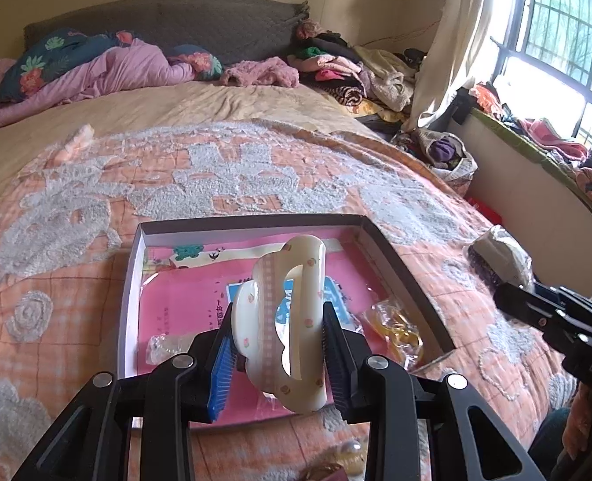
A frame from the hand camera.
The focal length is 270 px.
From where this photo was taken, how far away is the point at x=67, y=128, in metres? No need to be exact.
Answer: Around 0.59 m
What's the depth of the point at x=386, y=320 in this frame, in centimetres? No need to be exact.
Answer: Around 27 cm
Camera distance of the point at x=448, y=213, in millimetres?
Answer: Around 520 mm
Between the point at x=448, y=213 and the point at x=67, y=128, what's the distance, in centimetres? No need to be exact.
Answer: Around 111 cm
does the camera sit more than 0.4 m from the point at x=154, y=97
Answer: Yes
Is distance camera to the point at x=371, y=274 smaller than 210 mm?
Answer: No
